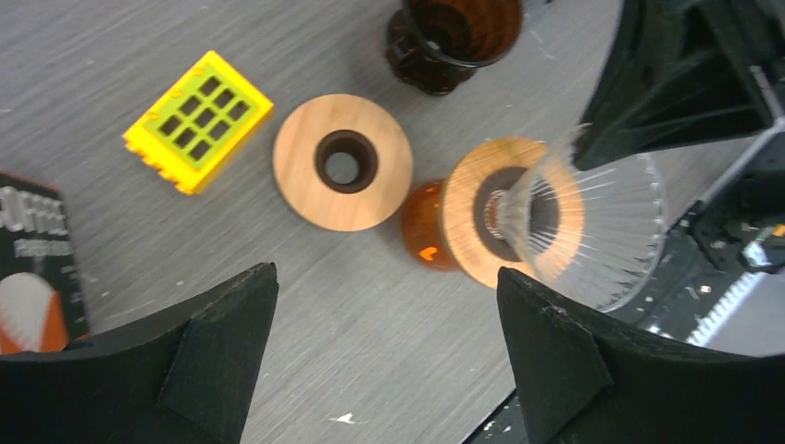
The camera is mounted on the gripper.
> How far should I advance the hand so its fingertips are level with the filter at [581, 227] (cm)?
6.5cm
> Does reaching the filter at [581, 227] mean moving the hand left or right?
Right
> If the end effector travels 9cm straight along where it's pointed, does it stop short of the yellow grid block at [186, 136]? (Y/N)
Y
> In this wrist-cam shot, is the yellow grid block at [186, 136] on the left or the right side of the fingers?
Left
